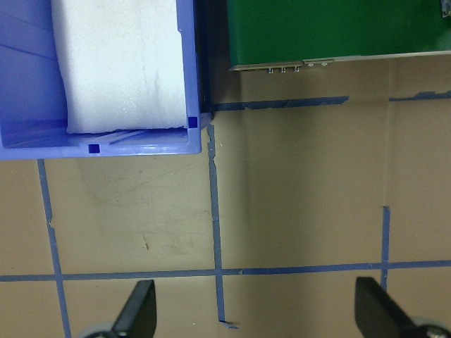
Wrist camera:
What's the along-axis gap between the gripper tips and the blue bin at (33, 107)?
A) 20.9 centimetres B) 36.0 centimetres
A)
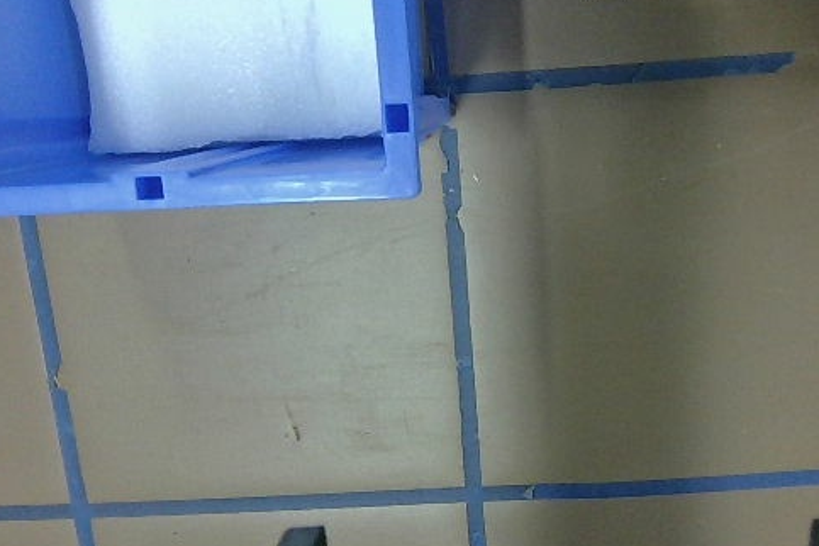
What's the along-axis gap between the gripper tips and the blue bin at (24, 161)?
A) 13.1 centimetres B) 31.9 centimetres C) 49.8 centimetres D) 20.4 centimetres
D)
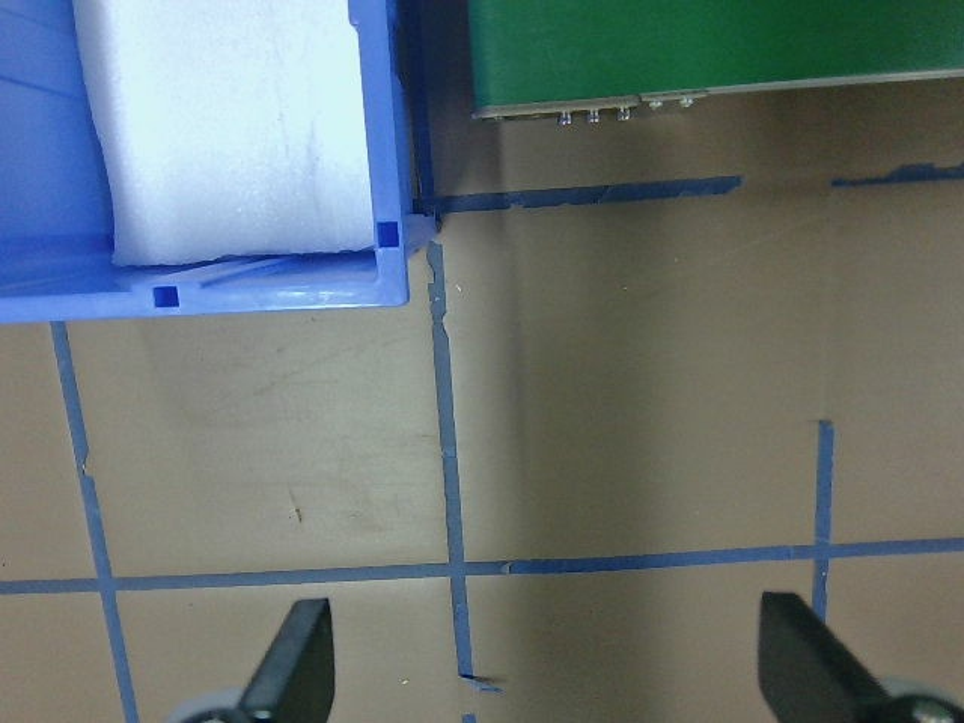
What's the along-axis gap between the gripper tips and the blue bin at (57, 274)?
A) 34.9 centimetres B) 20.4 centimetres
B)
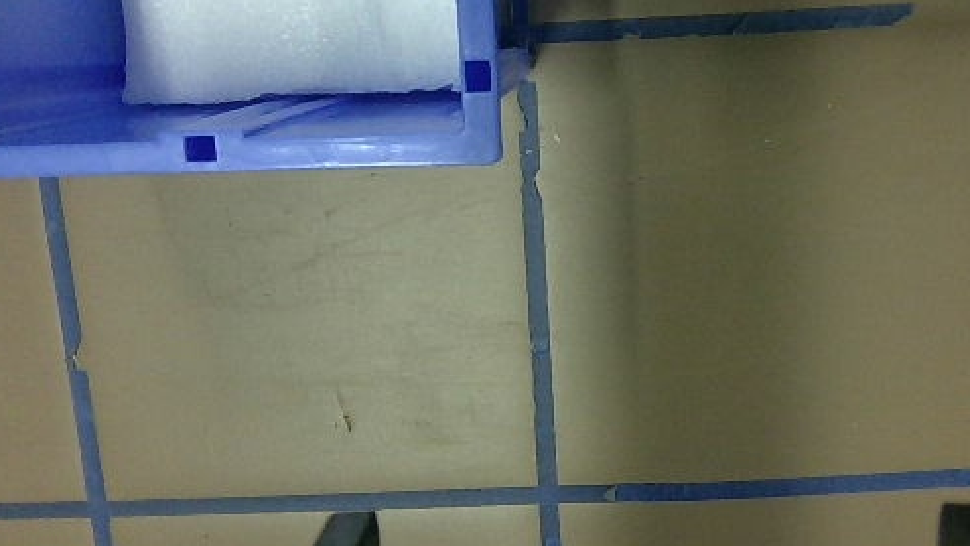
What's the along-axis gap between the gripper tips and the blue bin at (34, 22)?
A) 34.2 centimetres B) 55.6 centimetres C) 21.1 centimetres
C)
